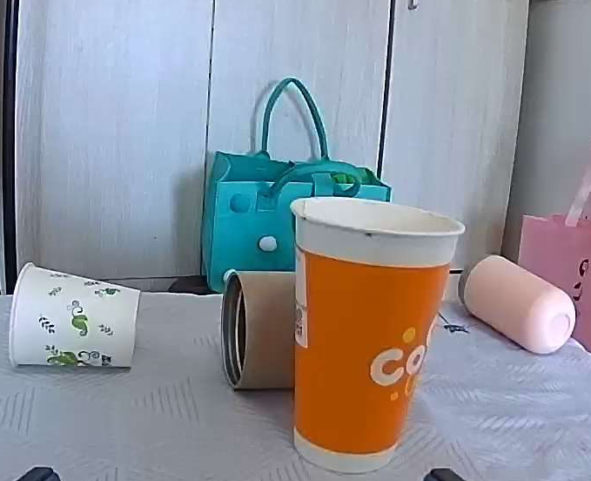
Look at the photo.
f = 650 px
Say which is more distant from the camera: the brown cup or point (547, 71). Reply in plain English. (Use "skip" if it's out of view.) Point (547, 71) sits farther back.
Point (321, 71) or the pink cup: which one is nearer the camera? Reply in plain English. (Use "skip" if it's out of view.) The pink cup, it seems.
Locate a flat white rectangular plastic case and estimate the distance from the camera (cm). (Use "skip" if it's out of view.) skip
Give the pixel coordinates of the wardrobe. (Use "skip" if it's out of view.) (271, 6)
depth of the orange paper cup
A rough figure will do. Reply in plain English. (Use "skip" if it's out of view.) The depth is 31cm.
